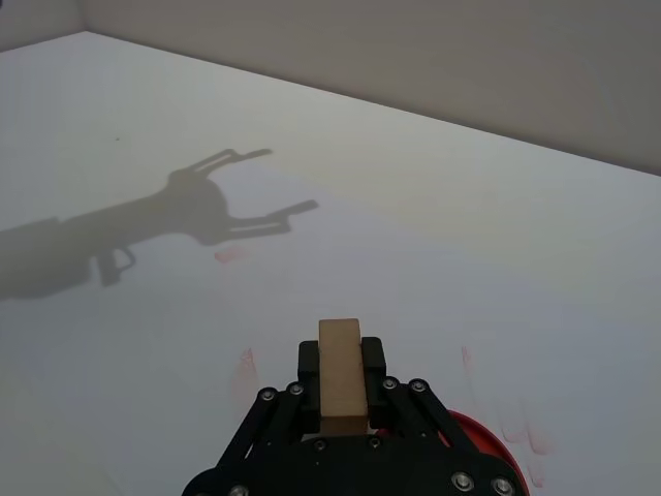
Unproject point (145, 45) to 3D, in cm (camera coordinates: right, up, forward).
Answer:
(-27.5, 29.7, 59.0)

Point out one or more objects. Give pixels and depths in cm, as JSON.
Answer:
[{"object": "stamp", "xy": [340, 388], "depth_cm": 14.7}]

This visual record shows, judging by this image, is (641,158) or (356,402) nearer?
(356,402)

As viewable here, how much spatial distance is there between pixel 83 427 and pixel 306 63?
15.96 inches

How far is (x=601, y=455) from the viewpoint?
0.566 ft

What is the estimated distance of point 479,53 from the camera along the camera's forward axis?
0.349 metres

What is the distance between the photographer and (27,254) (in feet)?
0.873

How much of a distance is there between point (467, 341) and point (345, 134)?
23.0cm

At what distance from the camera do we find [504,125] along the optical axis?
372mm

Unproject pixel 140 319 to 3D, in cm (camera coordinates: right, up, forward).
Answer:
(-10.8, -4.0, 22.7)

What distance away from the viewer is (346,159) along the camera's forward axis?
1.121 ft

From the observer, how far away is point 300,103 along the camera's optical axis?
0.426m

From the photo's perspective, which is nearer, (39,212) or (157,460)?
(157,460)

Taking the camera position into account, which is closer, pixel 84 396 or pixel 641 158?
pixel 84 396

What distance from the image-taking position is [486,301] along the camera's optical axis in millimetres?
232

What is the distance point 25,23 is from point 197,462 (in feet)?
2.316

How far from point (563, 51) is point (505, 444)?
0.977ft

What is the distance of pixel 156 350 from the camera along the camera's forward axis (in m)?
0.212
